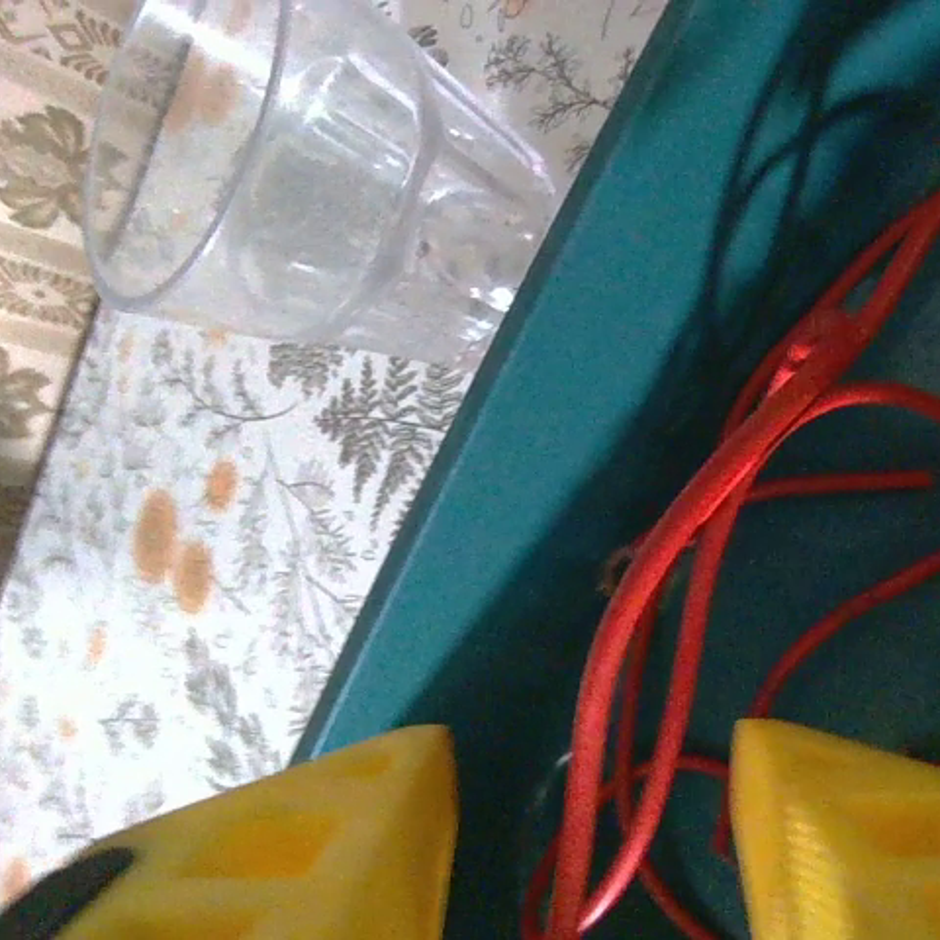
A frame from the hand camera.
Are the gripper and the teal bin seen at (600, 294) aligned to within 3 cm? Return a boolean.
false
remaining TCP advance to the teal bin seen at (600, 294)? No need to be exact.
5 cm or so.
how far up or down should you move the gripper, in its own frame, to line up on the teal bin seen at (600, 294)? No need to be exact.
Go 5 cm up.
